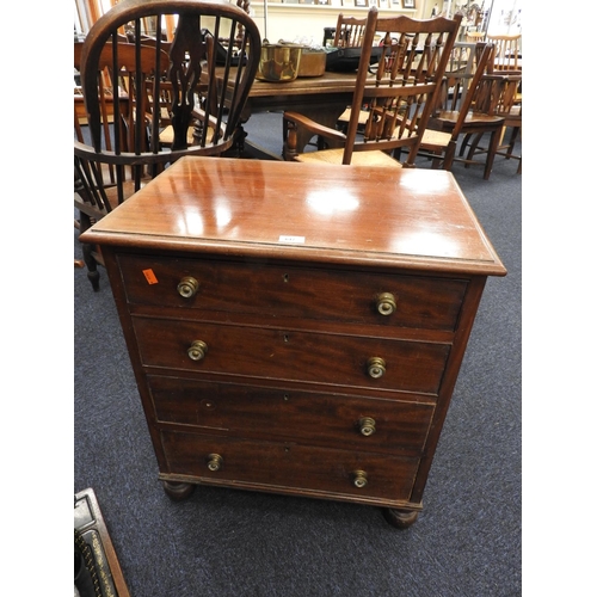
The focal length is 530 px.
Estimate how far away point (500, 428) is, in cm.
141.1
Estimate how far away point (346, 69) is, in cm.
228.5
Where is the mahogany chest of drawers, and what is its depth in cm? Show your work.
Pixel: (297, 322)
Endpoints: (82, 237), (455, 376)
Apparent size = sqrt((455 - 82)**2 + (376 - 237)**2) = 398 px
Physical size ~ 69.3 cm
Depth = focal length * physical size / apparent size = 530 * 69.3 / 398 = 92.3 cm
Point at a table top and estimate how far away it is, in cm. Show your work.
Pixel: (303, 215)
Endpoints: (85, 233), (479, 226)
Apparent size = sqrt((479 - 85)**2 + (233 - 226)**2) = 394 px
Physical size ~ 66.4 cm
Depth = focal length * physical size / apparent size = 530 * 66.4 / 394 = 89.3 cm
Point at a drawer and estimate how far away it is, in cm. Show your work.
Pixel: (295, 293)
Endpoints: (123, 278), (460, 305)
Apparent size = sqrt((460 - 123)**2 + (305 - 278)**2) = 338 px
Physical size ~ 54.5 cm
Depth = focal length * physical size / apparent size = 530 * 54.5 / 338 = 85.5 cm
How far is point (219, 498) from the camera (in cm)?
121.8
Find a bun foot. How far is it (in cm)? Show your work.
Pixel: (399, 517)
Endpoints: (383, 515), (416, 519)
Apparent size = sqrt((416 - 383)**2 + (519 - 515)**2) = 33 px
Physical size ~ 7.0 cm
Depth = focal length * physical size / apparent size = 530 * 7.0 / 33 = 112.4 cm
